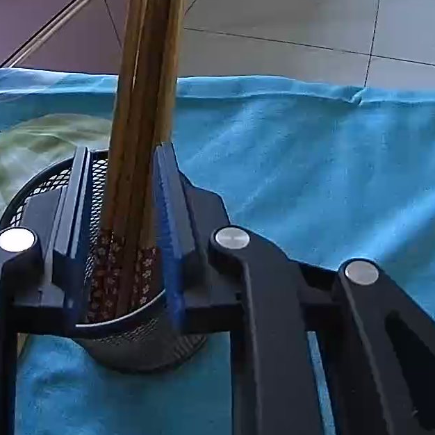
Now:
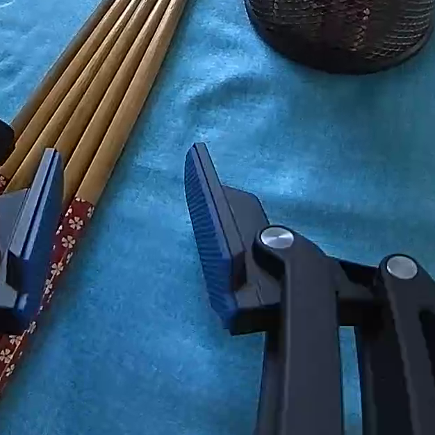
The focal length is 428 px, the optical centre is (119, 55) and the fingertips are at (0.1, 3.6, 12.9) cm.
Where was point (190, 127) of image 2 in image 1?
[34, 396]
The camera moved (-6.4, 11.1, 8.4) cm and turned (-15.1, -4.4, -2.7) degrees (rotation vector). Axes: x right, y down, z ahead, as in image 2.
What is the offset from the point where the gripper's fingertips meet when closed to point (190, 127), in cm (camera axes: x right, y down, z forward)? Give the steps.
Match in image 1: (34, 396)
Lens distortion: too large to triangulate
Depth by eye ≈ 14.1 cm
Right of the camera = (x - centre x) · depth / focal length = (190 - 119) · 14.1 / 428 = 2.3 cm
Down from the camera = (y - centre y) · depth / focal length = (127 - 55) · 14.1 / 428 = 2.4 cm
From the fingertips = (right, down, depth) - fingertips = (2.3, 2.4, 14.1) - (0.1, 3.6, 12.9) = (2.2, -1.2, 1.2) cm
Between the fingers? maybe
